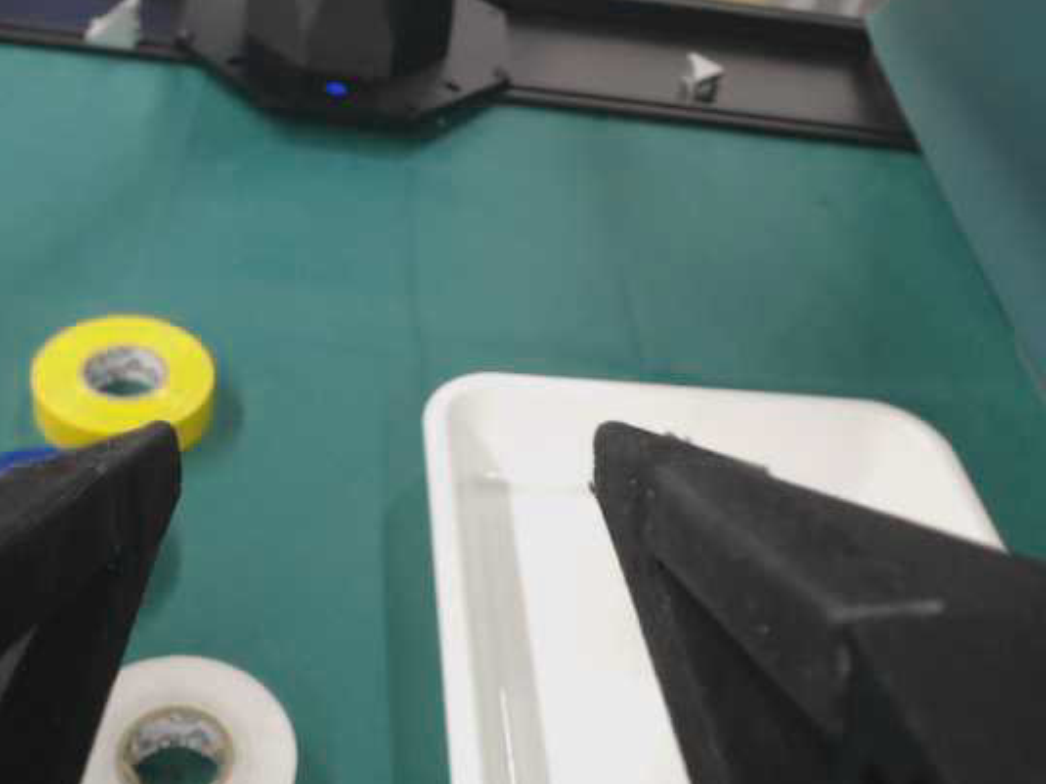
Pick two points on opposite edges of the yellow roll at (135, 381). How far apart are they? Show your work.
Physical size ≈ 7.1 cm
Endpoints: (32, 380), (213, 383)
Size in the image = sqrt((213 - 32)^2 + (383 - 380)^2) = 181 px
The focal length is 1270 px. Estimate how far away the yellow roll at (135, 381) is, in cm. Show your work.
Distance = focal length * physical size / size in the image = 1270 * 7.1 / 181 = 49.8 cm
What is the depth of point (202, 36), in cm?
75.1
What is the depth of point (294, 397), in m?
0.545
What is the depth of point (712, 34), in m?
0.876
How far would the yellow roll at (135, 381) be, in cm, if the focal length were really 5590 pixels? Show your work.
Distance = focal length * physical size / size in the image = 5590 * 7.1 / 181 = 219.3 cm
